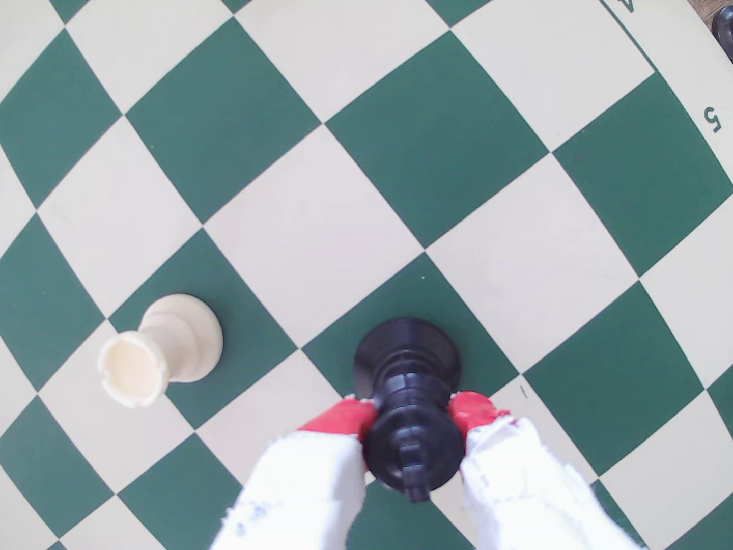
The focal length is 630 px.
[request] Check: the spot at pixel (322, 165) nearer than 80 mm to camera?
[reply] no
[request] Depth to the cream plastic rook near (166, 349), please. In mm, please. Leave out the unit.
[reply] 126
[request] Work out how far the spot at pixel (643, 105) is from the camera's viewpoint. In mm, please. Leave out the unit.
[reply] 135
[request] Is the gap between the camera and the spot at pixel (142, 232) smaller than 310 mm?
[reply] yes
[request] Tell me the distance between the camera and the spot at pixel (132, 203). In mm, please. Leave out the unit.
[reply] 147
